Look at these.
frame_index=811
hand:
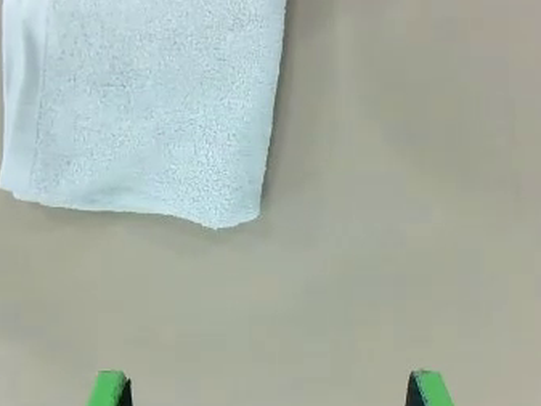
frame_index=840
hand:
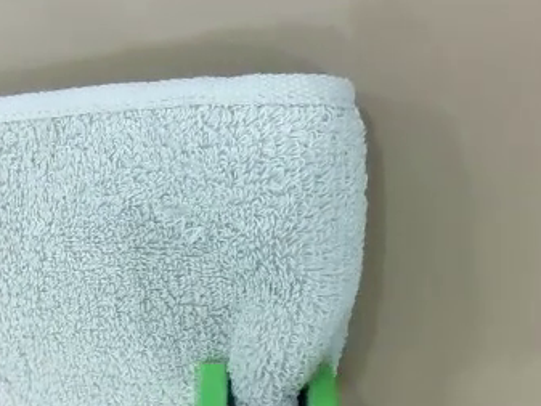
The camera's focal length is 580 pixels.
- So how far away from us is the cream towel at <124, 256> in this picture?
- 14.3 centimeters
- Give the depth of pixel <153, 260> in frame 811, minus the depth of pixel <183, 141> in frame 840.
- 24.4 centimeters
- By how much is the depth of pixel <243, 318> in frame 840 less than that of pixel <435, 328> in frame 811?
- 22.4 centimeters
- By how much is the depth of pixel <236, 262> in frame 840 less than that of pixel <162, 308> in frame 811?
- 24.9 centimeters
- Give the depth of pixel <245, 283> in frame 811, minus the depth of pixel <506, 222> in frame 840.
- 23.0 centimeters
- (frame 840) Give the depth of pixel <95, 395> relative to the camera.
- 15.4 centimeters
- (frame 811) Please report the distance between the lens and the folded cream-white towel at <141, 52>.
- 34.0 centimeters
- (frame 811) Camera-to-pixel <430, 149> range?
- 33.4 centimeters
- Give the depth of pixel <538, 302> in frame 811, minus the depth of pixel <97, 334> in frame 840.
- 20.0 centimeters
